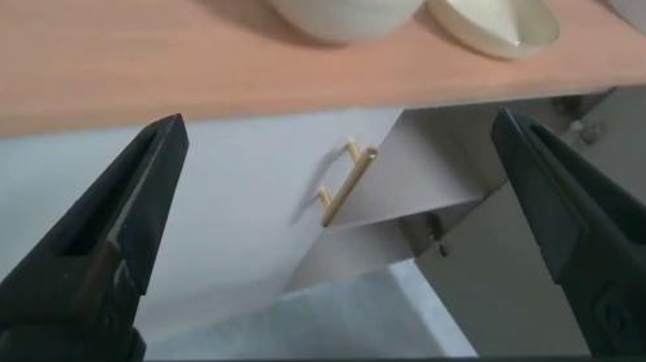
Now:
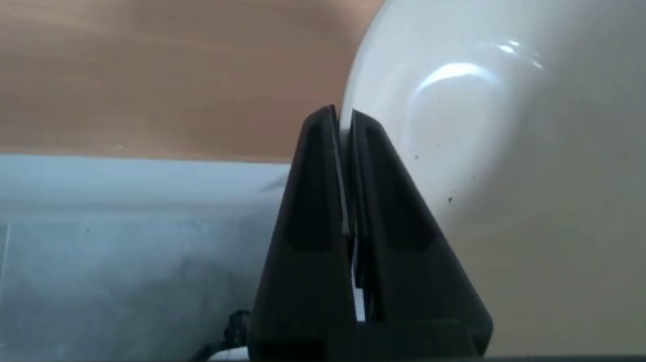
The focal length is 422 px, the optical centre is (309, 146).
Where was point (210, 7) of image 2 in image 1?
[239, 13]
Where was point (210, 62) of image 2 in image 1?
[251, 41]
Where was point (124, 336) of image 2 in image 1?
out of view
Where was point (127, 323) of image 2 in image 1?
out of view
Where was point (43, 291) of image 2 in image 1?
out of view
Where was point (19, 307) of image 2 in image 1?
out of view
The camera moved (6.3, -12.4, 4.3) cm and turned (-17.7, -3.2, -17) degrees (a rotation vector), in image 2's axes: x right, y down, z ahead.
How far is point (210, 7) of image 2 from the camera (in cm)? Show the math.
Match in image 1: (239, 13)
Lens distortion: small
Corrected for the turn = (239, 13) rotated by (17.7, 3.2, 17) degrees = (323, -163)
Disparity in y = -163 - 7 = -170 px
Pixels from centre = -163 - 146 = -309 px
Depth = (focal length * move down - pixels from centre * move ahead) / disparity = (422 * (-12.4) - (-309) * 4.3) / (-170) = (-5232.8 - (-1328.7)) / (-170) = -3904.1 / (-170) = 23.0 cm
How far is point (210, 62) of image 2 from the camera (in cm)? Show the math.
Match in image 1: (251, 41)
Lens distortion: small
Corrected for the turn = (251, 41) rotated by (17.7, 3.2, 17) degrees = (327, -123)
Disparity in y = -123 - 62 = -185 px
Pixels from centre = -123 - 146 = -269 px
Depth = (focal length * move down - pixels from centre * move ahead) / disparity = (422 * (-12.4) - (-269) * 4.3) / (-185) = (-5232.8 - (-1156.7)) / (-185) = -4076.1 / (-185) = 22.0 cm
